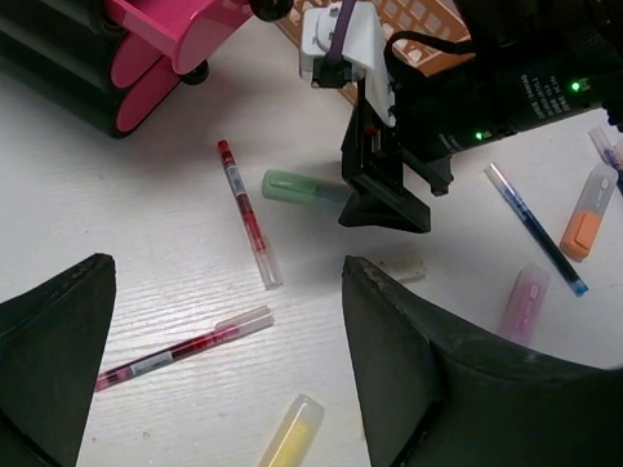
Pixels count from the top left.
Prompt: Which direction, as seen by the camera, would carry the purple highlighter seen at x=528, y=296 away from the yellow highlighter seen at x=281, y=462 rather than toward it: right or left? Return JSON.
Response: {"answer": "right"}

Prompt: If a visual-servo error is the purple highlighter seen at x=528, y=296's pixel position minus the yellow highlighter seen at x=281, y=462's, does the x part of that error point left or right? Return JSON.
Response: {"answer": "right"}

